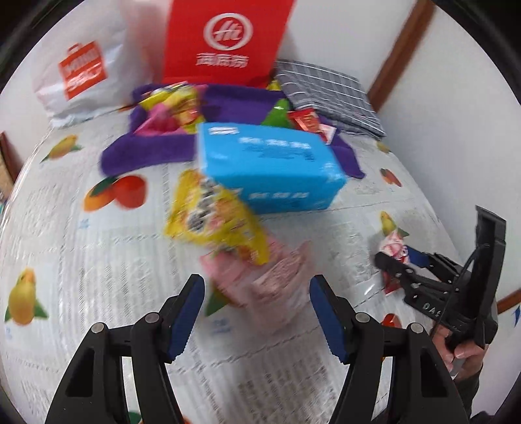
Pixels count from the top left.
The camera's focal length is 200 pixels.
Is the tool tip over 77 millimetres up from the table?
No
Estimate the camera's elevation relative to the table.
Approx. 163 millimetres
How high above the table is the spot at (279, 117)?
Approx. 42 millimetres
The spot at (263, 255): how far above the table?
Approx. 34 millimetres
